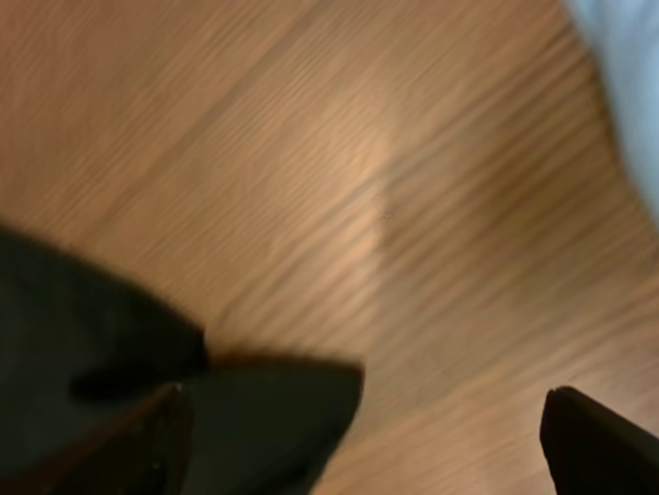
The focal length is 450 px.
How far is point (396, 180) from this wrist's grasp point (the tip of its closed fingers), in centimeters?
15.3

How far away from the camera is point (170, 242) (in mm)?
269

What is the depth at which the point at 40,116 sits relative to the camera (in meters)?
0.27

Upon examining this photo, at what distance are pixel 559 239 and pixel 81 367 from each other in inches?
11.76

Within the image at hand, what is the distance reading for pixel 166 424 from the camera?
8.6 cm

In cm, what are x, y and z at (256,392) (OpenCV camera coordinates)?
(-4.1, 8.3, 26.0)

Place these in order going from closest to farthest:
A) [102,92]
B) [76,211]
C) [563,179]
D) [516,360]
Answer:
[563,179] < [516,360] < [102,92] < [76,211]

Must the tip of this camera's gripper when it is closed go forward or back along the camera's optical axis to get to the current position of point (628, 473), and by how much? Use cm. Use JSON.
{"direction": "back", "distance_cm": 3.3}

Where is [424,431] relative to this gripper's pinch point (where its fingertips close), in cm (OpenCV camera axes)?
(4.8, 7.2, 16.0)

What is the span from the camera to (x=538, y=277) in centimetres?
22.0

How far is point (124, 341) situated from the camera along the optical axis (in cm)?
28.6

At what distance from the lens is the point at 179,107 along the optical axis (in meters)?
0.25

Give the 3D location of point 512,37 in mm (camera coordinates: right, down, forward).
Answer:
(86, -98, 200)

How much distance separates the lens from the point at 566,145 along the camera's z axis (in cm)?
20.4

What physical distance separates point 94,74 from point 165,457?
9.49 inches

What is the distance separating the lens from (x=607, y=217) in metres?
0.21

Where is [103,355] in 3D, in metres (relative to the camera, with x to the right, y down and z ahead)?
(-0.141, 0.068, 0.292)

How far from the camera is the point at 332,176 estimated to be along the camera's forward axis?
0.774 feet

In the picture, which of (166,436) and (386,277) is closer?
(166,436)

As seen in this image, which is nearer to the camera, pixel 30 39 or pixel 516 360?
pixel 516 360

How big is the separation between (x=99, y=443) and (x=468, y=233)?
19.2cm

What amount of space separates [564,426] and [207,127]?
223mm

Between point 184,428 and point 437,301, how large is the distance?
166mm

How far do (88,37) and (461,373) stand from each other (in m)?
0.28

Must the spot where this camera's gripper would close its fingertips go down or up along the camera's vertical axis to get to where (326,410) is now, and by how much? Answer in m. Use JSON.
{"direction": "down", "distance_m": 0.060}

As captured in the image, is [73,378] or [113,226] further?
[73,378]

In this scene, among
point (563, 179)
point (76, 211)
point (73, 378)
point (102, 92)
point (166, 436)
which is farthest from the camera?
point (73, 378)
